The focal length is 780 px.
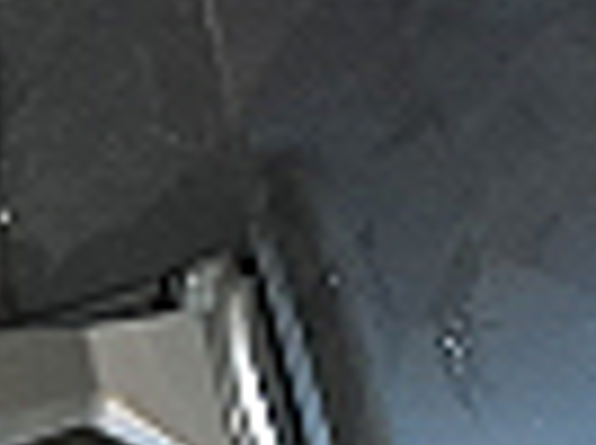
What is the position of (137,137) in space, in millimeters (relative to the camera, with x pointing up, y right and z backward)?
(53, -101, -482)

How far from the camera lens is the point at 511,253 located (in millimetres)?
394

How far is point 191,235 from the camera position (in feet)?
1.483

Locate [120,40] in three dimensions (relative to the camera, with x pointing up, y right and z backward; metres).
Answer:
(0.121, -0.118, -0.508)

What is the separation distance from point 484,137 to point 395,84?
53mm

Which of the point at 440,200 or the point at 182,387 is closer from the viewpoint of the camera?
the point at 182,387

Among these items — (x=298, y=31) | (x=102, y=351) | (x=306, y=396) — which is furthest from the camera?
(x=298, y=31)

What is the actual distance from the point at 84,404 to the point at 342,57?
10.38 inches

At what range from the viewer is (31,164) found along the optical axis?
0.497 metres

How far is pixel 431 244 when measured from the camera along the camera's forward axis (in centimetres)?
40.2

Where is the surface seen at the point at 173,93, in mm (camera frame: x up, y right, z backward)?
(81, -78, -485)

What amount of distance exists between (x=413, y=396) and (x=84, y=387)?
0.201 metres

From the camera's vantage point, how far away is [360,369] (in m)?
0.396

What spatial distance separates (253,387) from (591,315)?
16.2cm

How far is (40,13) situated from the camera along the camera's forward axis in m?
0.534

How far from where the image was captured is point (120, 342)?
25.6 centimetres

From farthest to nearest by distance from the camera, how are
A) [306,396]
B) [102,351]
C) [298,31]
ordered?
[298,31] > [306,396] > [102,351]

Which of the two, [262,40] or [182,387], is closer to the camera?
[182,387]

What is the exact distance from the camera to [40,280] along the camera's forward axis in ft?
1.533

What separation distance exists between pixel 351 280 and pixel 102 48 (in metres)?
0.238

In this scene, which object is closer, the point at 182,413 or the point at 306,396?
the point at 182,413

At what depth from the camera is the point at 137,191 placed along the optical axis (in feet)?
1.541
